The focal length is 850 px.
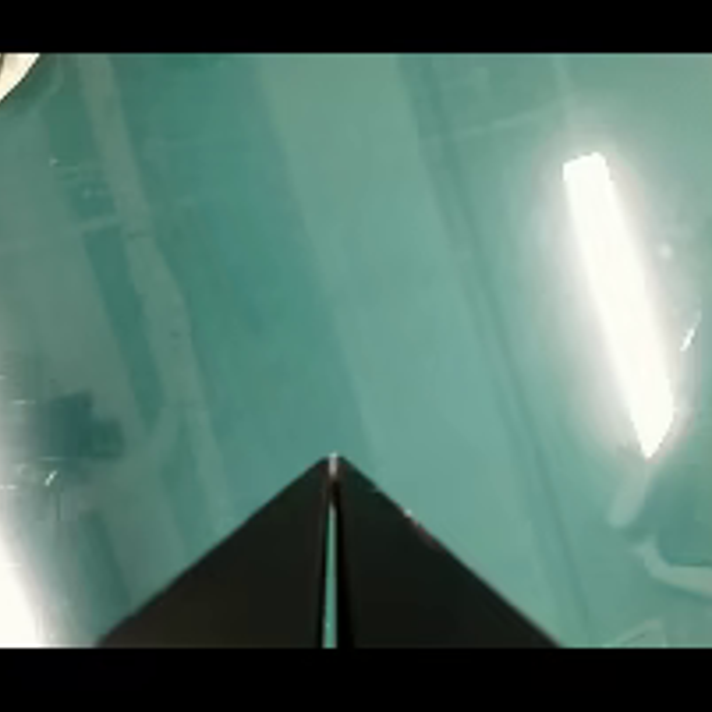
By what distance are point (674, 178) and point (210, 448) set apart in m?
0.358

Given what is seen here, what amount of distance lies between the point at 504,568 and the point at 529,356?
5.23 inches

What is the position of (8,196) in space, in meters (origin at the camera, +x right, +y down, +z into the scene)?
(-0.184, -0.085, 0.446)

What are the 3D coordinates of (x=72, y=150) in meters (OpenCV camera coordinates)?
(-0.153, -0.111, 0.457)

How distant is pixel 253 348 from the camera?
1.579ft

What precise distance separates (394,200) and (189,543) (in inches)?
9.20

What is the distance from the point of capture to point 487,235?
1.747 feet

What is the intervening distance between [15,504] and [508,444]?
28.7 cm

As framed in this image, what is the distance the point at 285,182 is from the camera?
1.617 feet

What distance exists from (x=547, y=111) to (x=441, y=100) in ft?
0.244

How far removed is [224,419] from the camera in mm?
475

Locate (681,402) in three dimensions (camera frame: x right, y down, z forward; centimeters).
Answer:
(21.8, 3.1, 57.4)

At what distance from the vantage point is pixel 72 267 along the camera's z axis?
0.454m

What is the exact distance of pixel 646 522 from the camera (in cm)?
56.1

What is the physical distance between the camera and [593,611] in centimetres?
54.7

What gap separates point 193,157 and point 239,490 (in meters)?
0.189

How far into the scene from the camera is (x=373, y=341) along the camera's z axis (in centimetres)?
50.4

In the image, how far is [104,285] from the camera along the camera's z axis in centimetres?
45.8
